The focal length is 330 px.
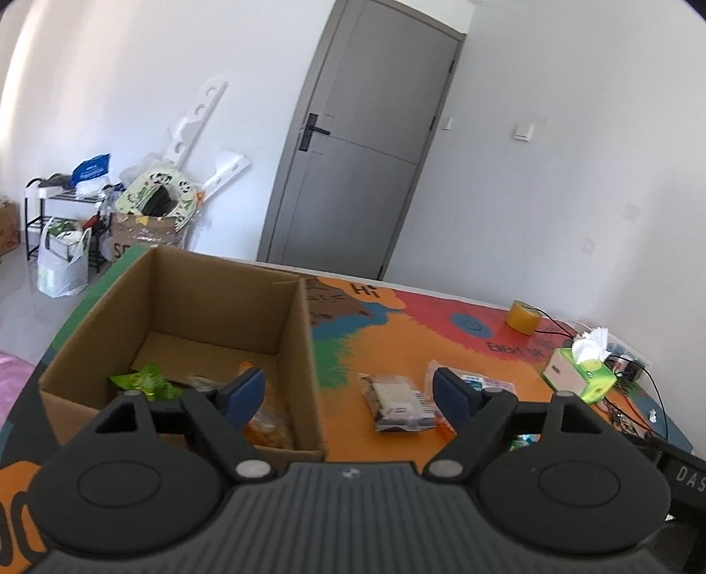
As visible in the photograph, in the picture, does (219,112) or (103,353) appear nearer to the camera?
(103,353)

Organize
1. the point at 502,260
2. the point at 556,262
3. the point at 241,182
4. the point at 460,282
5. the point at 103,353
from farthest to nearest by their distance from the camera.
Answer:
the point at 241,182 > the point at 460,282 > the point at 502,260 > the point at 556,262 > the point at 103,353

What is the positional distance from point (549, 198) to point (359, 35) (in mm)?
1405

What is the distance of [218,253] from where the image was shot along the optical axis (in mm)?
1879

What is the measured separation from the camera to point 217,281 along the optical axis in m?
0.291

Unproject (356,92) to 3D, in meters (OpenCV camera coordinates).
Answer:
(0.039, -1.171, 1.648)

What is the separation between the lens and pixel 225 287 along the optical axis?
11.65 inches

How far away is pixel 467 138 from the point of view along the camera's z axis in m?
1.537

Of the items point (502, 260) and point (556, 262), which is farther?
point (502, 260)

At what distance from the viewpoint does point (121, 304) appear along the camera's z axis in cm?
20.7

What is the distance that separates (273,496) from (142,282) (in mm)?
267

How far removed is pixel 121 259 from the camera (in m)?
0.415

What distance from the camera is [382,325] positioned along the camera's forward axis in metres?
0.499

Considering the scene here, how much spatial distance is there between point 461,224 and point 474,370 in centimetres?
123.0

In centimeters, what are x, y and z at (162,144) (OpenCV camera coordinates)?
(-104.8, -84.1, 148.0)

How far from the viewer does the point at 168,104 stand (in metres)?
1.383

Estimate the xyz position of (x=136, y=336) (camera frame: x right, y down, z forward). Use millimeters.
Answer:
(-191, 37, 248)

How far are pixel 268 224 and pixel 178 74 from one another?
3.531 feet

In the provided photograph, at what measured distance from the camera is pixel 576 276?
0.902 m

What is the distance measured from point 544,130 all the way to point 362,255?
1393 mm

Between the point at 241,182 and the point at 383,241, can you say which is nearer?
the point at 241,182

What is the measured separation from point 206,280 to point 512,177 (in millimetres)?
1348

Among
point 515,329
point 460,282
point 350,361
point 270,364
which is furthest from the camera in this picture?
point 460,282
